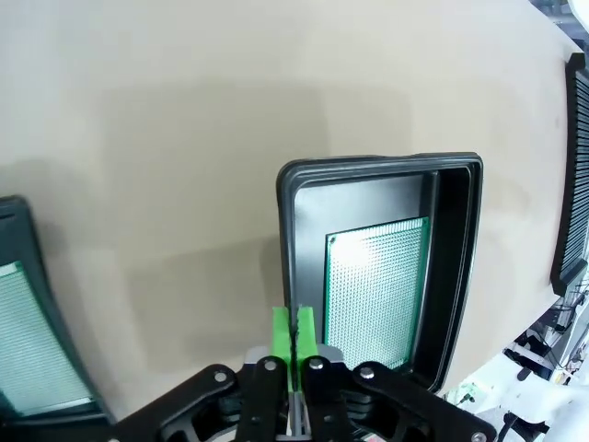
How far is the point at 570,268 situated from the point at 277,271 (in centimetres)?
67.8

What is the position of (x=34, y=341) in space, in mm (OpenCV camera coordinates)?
(-179, 80, 167)

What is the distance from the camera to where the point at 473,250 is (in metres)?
0.176

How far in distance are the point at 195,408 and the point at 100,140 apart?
159mm

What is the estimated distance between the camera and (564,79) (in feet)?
1.363

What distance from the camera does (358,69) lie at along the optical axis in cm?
23.3

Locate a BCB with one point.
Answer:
(378,289)

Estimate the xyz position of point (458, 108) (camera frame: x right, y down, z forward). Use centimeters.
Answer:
(16.6, -11.8, 29.2)

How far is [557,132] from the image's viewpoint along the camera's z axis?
1.387ft

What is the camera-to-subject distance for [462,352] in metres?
0.413

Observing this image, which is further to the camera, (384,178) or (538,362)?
(538,362)

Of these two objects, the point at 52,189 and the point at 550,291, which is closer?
the point at 52,189

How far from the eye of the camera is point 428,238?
0.189 metres

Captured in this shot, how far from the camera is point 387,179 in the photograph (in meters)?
0.164

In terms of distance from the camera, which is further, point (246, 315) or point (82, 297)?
point (246, 315)

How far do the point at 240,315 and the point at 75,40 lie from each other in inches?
8.65

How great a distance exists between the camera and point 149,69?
0.560 feet

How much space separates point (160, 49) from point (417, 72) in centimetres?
21.2
